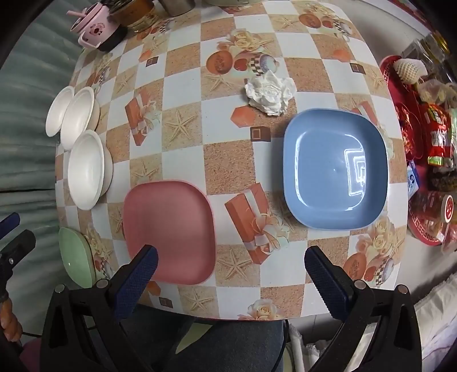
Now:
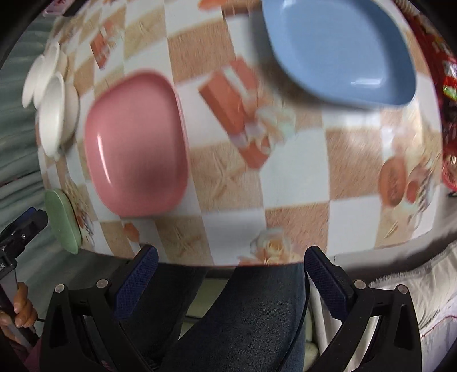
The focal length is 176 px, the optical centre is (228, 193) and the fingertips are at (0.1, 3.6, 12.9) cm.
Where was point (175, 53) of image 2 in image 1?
[209, 161]
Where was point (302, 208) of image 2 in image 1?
[286, 287]
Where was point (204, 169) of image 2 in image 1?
[222, 259]
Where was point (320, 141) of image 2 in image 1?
[303, 247]
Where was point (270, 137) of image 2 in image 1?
[270, 245]
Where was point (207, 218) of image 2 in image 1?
[220, 289]
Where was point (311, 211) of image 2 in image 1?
[291, 289]
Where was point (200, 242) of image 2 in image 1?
[212, 303]
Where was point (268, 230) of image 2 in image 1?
[261, 300]
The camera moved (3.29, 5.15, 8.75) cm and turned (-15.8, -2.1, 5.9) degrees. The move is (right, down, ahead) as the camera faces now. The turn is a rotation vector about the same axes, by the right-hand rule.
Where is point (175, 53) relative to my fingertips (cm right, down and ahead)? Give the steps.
Match in image 1: (209, 161)
Lens distortion: too large to triangulate
Estimated depth: about 13.8 cm
Right of the camera: about -5.7 cm
Down from the camera: about -15.1 cm
Offset = (right, down, depth) - fingertips = (-5.7, -15.1, 13.8) - (0.1, 3.6, 12.9) = (-5.8, -18.7, 0.9) cm
Between the fingers? no
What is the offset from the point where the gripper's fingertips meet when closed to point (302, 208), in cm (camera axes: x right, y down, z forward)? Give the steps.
Match in image 1: (286, 287)
Lens distortion: too large to triangulate
Estimated depth: about 17.1 cm
Right of the camera: about 7.7 cm
Down from the camera: about 1.5 cm
Offset = (right, down, depth) - fingertips = (7.7, 1.5, 17.1) - (0.1, 3.6, 12.9) = (7.6, -2.1, 4.2) cm
Between the fingers? no
